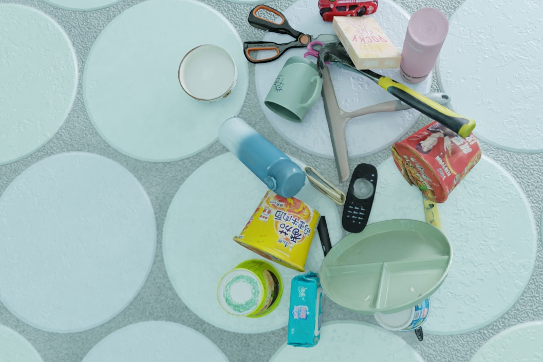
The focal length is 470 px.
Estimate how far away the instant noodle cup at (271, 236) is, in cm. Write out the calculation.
Edge pixels: (233, 238), (304, 269)
True size across the view ≈ 14.1 cm
Size in the image = sqrt((304 - 233)^2 + (269 - 238)^2) = 77 px
Depth = focal length * true size / size in the image = 470 * 14.1 / 77 = 86.1 cm
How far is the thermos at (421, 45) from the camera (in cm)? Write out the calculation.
Edge pixels: (434, 8), (409, 83)
True size across the view ≈ 14.1 cm
Size in the image = sqrt((434 - 409)^2 + (83 - 8)^2) = 79 px
Depth = focal length * true size / size in the image = 470 * 14.1 / 79 = 83.9 cm
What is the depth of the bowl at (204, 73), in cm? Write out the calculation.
Edge pixels: (178, 72), (237, 72)
True size across the view ≈ 11.8 cm
Size in the image = 237 - 178 = 59 px
Depth = focal length * true size / size in the image = 470 * 11.8 / 59 = 94.0 cm
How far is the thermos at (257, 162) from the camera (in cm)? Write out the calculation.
Edge pixels: (222, 124), (299, 190)
True size across the view ≈ 18.4 cm
Size in the image = sqrt((299 - 222)^2 + (190 - 124)^2) = 101 px
Depth = focal length * true size / size in the image = 470 * 18.4 / 101 = 85.6 cm
